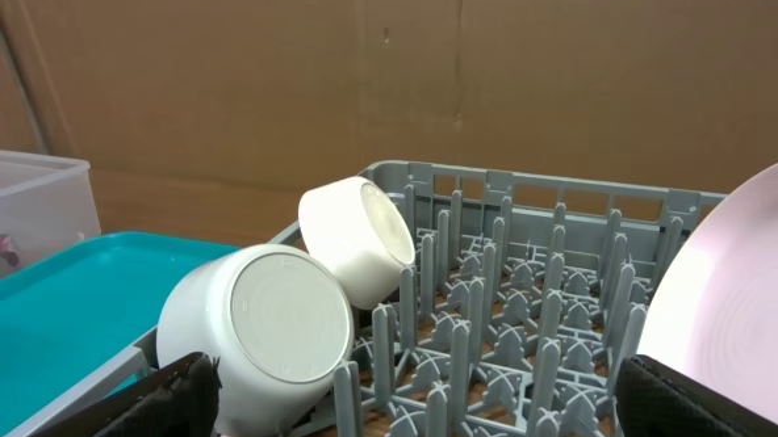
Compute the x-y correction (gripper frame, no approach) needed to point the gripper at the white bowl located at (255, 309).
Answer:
left 3.6 inches, down 2.9 inches
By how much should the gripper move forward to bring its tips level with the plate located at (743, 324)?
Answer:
roughly 5.0 inches
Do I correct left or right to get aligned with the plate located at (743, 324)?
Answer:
right
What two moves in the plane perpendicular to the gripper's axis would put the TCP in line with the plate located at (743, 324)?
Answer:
right 7.5 inches, down 3.4 inches
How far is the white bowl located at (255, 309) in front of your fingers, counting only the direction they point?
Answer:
roughly 4.9 inches
